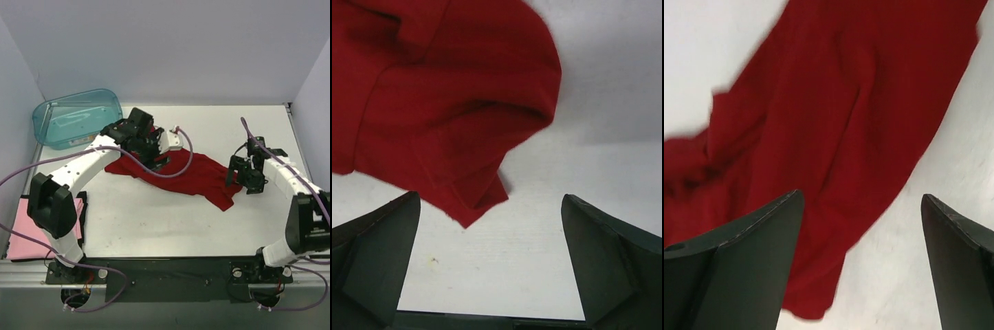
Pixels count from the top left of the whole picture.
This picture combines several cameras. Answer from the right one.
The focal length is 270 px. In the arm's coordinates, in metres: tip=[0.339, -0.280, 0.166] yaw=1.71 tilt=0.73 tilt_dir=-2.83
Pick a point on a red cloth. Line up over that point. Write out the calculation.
Red cloth: pixel (837, 117)
Where the gripper would land: (888, 162)
Offset right in the picture ≈ -0.053 m
Offset up in the picture ≈ 0.047 m
Picture right, in the arm's axes = (cos(yaw), sin(yaw)) = (cos(1.71), sin(1.71)) = (-0.139, 0.990)
Picture up, in the arm's axes = (-sin(yaw), cos(yaw)) = (-0.990, -0.139)
Move = offset right × picture right + offset up × picture up = -0.053 × (-0.139, 0.990) + 0.047 × (-0.990, -0.139) = (-0.039, -0.059) m
Goal = tip + move = (0.339, -0.280) + (-0.039, -0.059) = (0.300, -0.339) m
Distance to move = √((-0.039)² + (-0.059)²) = 0.071 m
Lined up already (within 0.02 m)? 0.071 ≥ 0.02, so no
